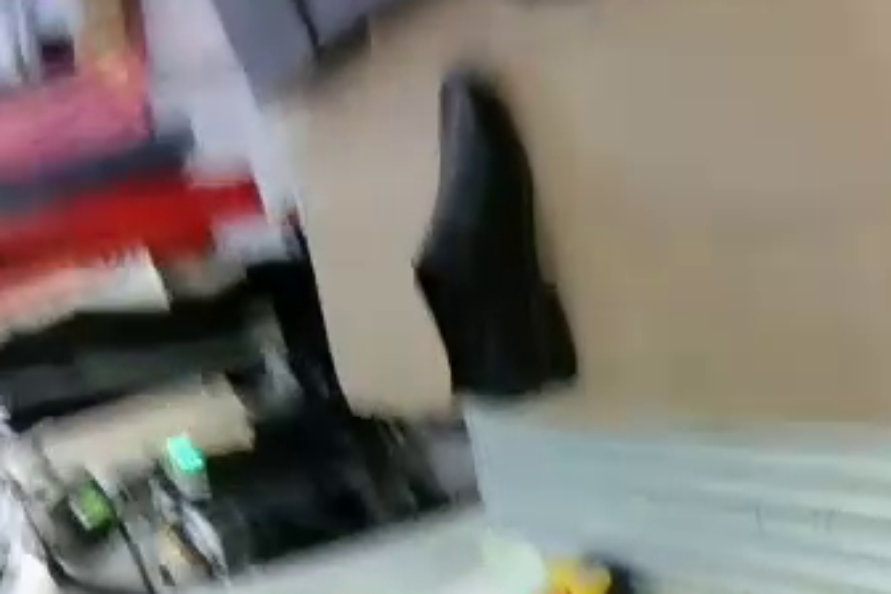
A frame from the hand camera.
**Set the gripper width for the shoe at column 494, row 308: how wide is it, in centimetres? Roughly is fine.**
9 centimetres

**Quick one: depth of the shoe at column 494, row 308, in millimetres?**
726 millimetres

